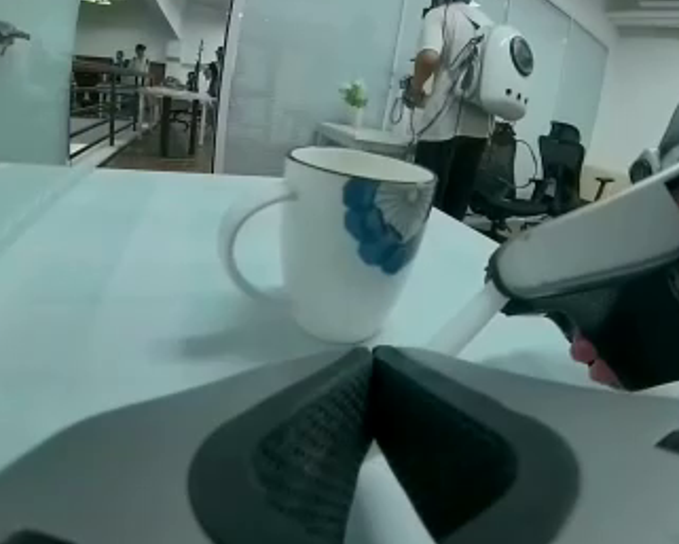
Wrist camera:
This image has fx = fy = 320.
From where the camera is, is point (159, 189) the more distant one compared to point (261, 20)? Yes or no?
No

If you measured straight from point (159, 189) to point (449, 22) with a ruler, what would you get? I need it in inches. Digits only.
55.5

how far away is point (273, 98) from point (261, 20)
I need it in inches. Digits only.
17.9

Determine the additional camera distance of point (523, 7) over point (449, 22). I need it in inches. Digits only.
32.5

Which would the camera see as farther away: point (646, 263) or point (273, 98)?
point (273, 98)

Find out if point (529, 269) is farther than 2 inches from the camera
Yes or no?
Yes

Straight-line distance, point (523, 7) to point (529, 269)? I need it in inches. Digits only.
127.8

